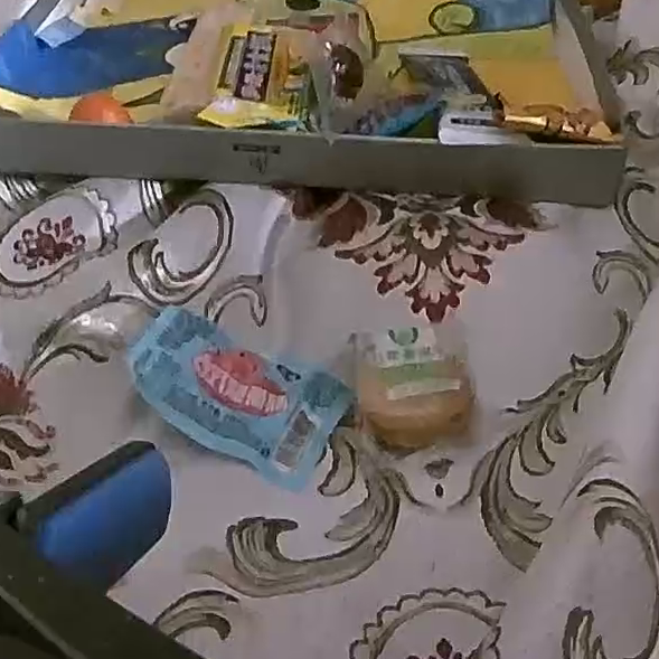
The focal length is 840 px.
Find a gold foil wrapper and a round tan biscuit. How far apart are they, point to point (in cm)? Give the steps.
Gold foil wrapper: at (561, 123), depth ~ 40.0 cm
Round tan biscuit: at (415, 389), depth ~ 33.2 cm
Difference across the image ~ 13.5 cm
Depth difference = 40.0 - 33.2 = 6.8 cm
Straight-line distance = sqrt(difference across the image**2 + depth difference**2) = sqrt(13.5**2 + 6.8**2) = 15.1 cm
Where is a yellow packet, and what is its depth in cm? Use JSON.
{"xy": [257, 81], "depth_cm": 41.7}
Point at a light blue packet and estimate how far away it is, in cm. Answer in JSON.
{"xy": [236, 393], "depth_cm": 33.3}
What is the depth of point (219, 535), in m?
0.276
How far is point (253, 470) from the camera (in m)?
0.314
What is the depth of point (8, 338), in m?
0.334
